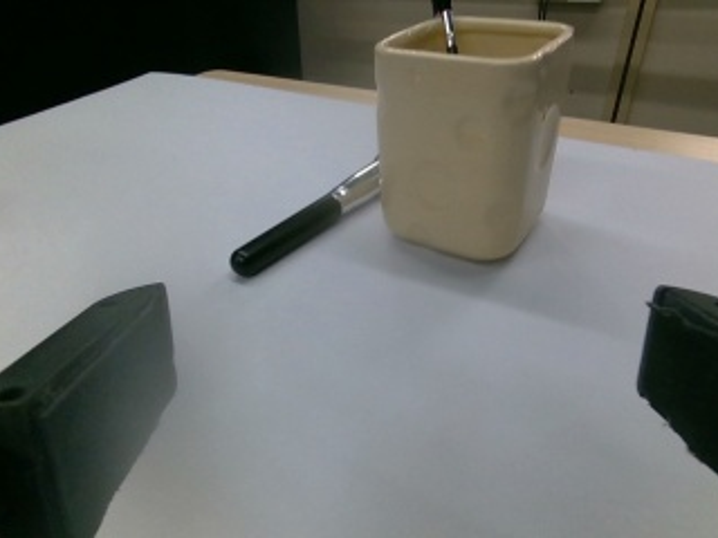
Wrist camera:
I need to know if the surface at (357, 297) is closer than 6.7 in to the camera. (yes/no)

No.

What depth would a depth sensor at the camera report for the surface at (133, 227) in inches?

12.9 in.

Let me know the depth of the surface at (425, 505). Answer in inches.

6.6 in.

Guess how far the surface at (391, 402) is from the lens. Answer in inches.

7.9 in.

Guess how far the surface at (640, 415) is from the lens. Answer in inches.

7.4 in.

